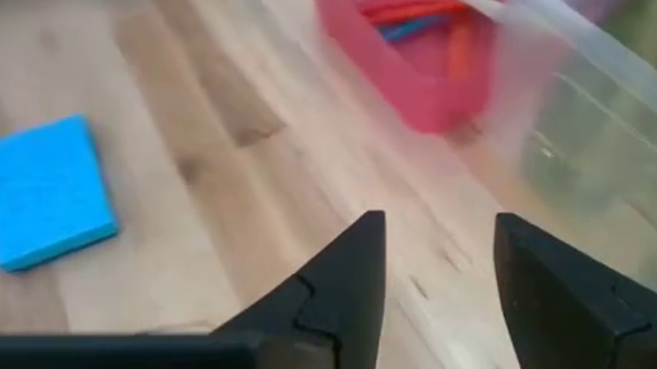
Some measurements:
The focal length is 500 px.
<question>hmm, the light blue sponge... left of my hand or right?</question>
<answer>The answer is left.</answer>
<question>Tell me how much farther the gripper must advance to line up with the light blue sponge. A rough figure will do.</question>
<answer>7 in in the pointing direction.</answer>
